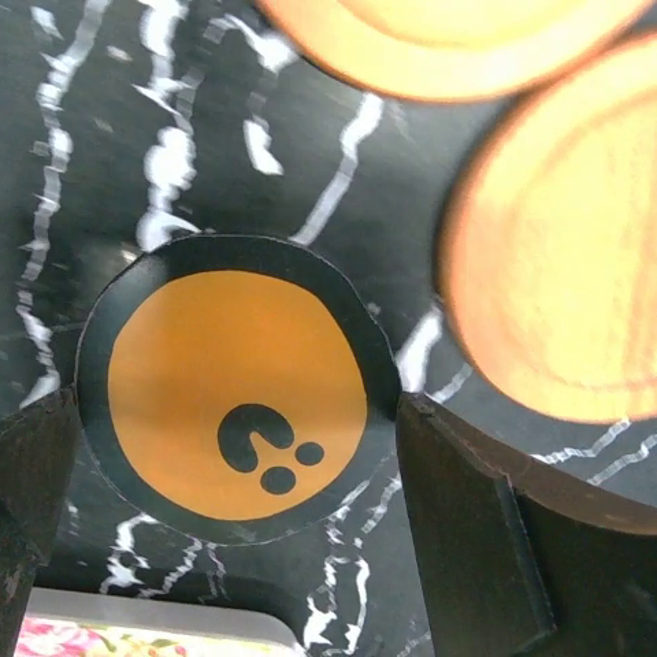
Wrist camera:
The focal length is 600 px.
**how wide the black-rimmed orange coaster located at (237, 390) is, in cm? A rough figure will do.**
About 8 cm

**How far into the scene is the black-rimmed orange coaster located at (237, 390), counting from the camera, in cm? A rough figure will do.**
About 15 cm

